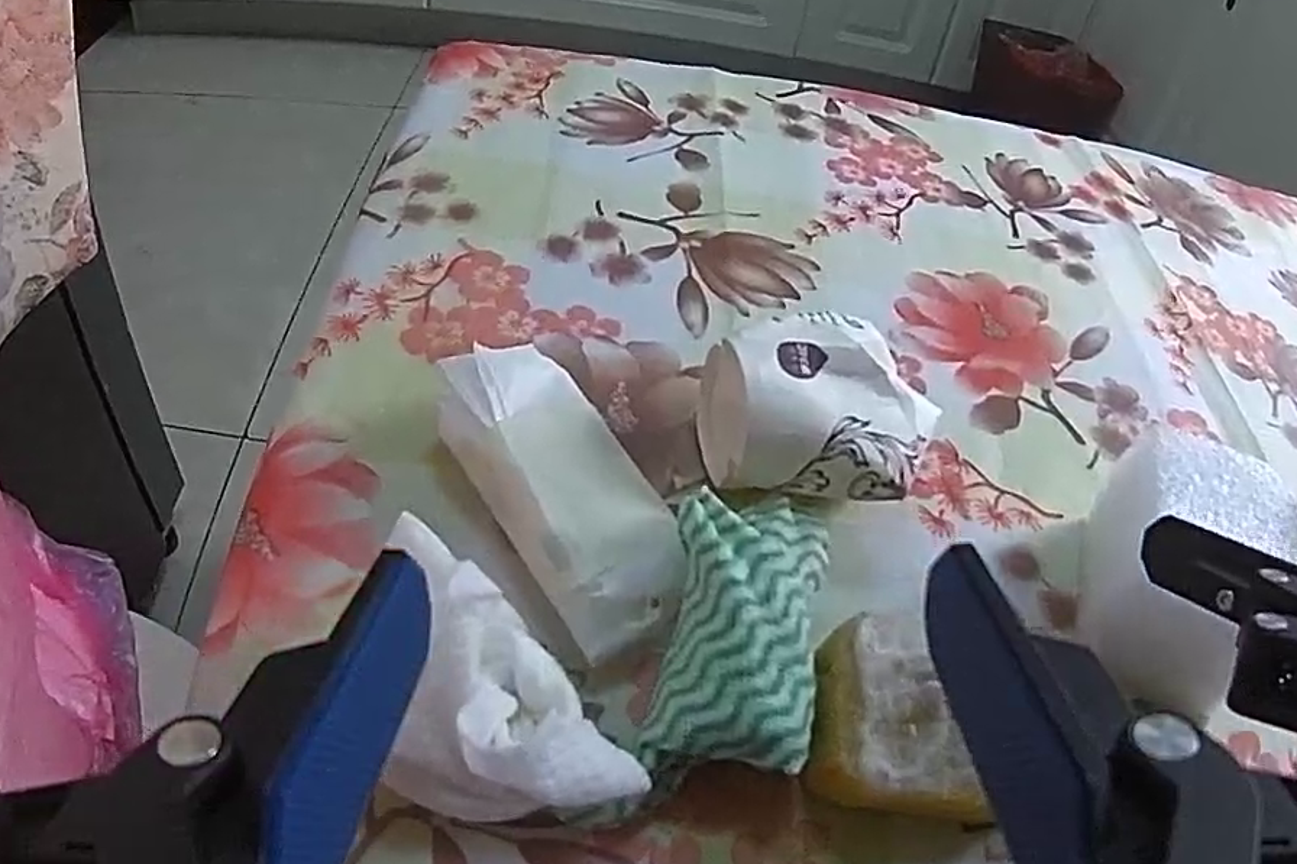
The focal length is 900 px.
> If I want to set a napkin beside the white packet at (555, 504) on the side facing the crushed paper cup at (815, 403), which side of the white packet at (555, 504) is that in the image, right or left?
right
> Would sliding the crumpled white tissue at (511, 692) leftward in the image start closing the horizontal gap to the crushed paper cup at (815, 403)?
no
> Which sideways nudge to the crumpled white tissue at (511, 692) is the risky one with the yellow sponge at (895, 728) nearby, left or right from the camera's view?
right
